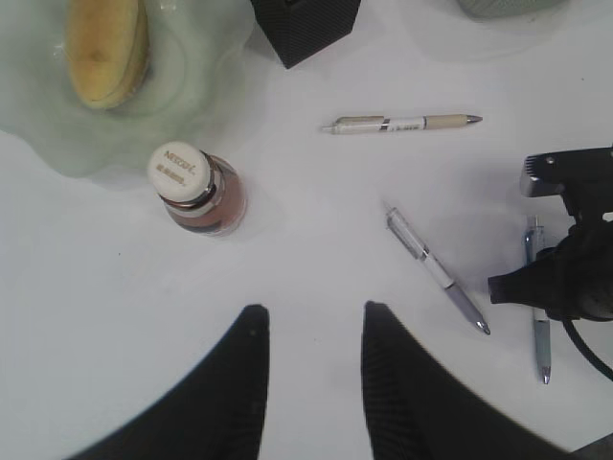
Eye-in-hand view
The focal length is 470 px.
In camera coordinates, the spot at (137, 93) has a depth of 415 mm.
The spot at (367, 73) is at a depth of 437 mm.
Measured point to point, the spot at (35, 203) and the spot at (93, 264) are 72 mm apart.
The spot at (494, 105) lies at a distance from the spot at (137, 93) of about 324 mm.
